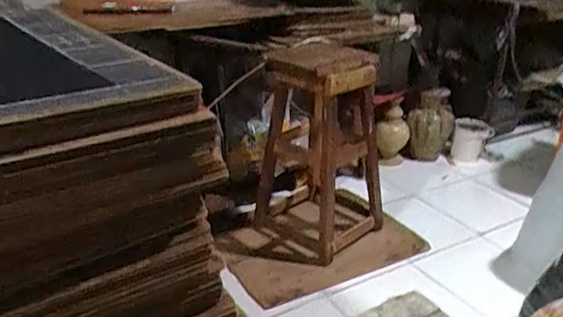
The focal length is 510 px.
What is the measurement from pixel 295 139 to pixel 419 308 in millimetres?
1539

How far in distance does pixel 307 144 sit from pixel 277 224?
0.358m

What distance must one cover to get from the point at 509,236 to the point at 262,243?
3.129 ft

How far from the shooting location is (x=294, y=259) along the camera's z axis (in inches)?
73.26

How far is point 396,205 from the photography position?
2213mm

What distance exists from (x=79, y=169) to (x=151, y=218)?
0.128 metres

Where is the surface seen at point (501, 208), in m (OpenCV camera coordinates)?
(0.888, 0.203, 2.065)

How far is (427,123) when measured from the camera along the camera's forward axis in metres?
2.564

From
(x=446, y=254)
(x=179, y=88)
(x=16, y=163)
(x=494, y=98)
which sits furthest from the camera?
(x=494, y=98)

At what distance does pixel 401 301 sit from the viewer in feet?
1.768

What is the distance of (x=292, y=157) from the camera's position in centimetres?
210.2

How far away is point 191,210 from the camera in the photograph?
663 millimetres

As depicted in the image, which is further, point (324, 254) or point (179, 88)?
point (324, 254)

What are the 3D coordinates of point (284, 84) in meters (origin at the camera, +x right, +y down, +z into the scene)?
(0.010, -0.260, 1.798)

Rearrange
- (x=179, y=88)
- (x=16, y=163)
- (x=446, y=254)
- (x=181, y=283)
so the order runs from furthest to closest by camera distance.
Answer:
(x=446, y=254), (x=181, y=283), (x=179, y=88), (x=16, y=163)

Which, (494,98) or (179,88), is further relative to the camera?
(494,98)

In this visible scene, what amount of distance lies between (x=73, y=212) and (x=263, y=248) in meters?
1.478

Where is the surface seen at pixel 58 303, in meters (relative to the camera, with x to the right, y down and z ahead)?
(-0.249, 0.161, 0.569)

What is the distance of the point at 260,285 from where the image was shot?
5.779 feet

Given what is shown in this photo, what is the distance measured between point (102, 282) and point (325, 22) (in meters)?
1.434

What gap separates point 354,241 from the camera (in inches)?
76.00

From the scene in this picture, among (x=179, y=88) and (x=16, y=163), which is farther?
(x=179, y=88)

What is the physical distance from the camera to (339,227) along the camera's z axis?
2.105 metres
